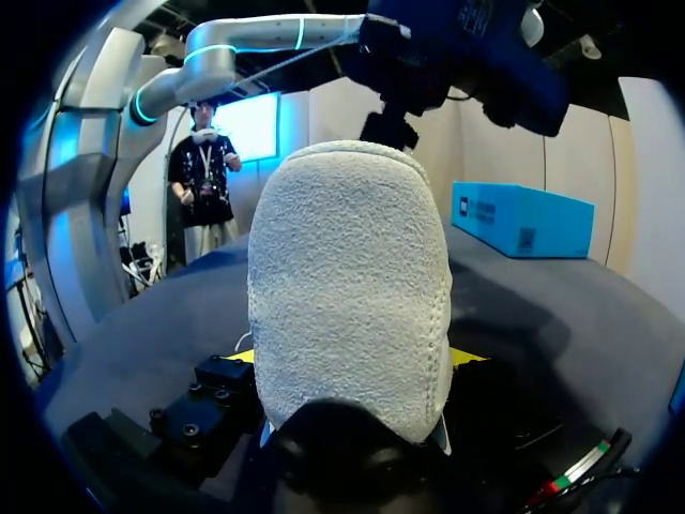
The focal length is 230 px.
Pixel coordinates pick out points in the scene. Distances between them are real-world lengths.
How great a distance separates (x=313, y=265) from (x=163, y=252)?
3143 millimetres

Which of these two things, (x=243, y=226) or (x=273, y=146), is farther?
(x=243, y=226)

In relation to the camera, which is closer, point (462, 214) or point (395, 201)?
point (395, 201)

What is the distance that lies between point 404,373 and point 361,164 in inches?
2.42

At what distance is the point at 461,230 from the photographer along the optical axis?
600 millimetres

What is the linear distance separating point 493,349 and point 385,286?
153 millimetres

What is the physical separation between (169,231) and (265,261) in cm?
320.8

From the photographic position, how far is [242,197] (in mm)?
1865

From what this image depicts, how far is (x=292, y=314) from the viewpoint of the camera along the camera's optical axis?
60 millimetres

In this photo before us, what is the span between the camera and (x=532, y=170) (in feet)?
4.54

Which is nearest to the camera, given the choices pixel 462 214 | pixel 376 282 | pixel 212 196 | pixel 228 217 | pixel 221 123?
pixel 376 282

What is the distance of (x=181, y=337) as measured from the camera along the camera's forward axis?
16.2 cm

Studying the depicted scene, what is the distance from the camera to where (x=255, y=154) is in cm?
171.8

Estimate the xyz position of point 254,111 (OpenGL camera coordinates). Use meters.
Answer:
(-0.943, 1.385, -1.558)

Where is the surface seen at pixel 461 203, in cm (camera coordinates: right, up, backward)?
(30.6, 17.4, -59.5)

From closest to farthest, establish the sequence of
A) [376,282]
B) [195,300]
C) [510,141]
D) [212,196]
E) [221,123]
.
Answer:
[376,282]
[195,300]
[212,196]
[510,141]
[221,123]

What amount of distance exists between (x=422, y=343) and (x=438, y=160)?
1.87 metres

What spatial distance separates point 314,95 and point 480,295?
216.5cm

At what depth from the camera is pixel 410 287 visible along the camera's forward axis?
62 mm

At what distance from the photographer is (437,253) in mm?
66

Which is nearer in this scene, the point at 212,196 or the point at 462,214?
the point at 462,214

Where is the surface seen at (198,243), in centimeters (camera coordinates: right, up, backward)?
(-98.5, 12.3, -114.4)

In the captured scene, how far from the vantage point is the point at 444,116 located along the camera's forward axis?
4.892 feet
